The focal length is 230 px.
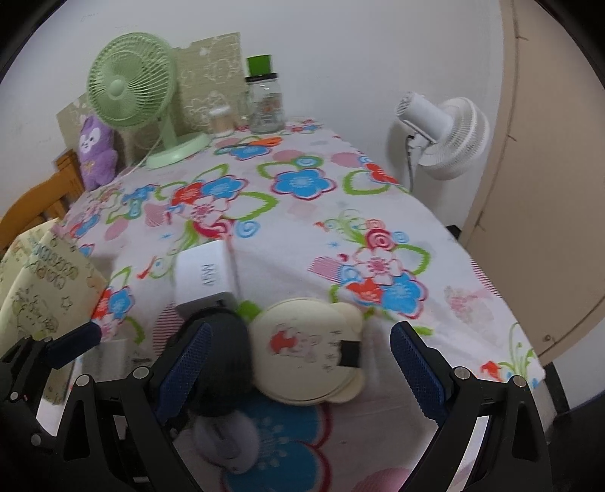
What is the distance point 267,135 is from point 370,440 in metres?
0.53

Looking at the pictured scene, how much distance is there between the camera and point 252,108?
422 millimetres

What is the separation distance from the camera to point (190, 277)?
6.22 inches

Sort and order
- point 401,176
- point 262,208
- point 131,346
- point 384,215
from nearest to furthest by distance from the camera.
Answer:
point 131,346 → point 384,215 → point 262,208 → point 401,176

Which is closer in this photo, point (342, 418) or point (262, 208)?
point (342, 418)

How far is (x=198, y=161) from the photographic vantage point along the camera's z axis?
390 mm

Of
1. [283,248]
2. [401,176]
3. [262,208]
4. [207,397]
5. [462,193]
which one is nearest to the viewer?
[207,397]

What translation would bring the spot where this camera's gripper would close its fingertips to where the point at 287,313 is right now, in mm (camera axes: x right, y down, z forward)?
(-10, 0, 24)

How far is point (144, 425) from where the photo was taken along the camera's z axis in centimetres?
4.1

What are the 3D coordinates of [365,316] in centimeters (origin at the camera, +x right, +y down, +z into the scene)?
(4.3, 3.8, 14.7)

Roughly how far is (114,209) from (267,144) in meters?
0.31

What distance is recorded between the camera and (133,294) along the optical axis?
18.2 cm

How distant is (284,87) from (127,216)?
509mm

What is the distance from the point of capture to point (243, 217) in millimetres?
244

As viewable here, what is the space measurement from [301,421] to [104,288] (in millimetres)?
235

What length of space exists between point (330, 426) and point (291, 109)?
2.244 ft

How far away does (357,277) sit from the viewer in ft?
0.58

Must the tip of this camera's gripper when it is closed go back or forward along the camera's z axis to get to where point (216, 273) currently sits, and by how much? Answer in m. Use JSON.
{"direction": "forward", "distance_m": 0.029}

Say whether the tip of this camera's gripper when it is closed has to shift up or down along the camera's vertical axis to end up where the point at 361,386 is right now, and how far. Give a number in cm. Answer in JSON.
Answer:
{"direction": "down", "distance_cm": 3.6}

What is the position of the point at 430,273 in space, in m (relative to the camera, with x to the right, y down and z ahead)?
(0.110, 0.012, 0.175)

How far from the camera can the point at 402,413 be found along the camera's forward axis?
0.10 meters

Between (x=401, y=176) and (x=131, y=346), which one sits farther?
(x=401, y=176)

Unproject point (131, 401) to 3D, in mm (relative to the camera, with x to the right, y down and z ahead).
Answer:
(-54, 45, 49)

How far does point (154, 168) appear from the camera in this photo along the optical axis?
41.2 cm

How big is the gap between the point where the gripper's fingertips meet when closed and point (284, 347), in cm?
2.2

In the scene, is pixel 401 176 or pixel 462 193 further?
pixel 462 193

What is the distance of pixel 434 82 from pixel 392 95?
197 millimetres
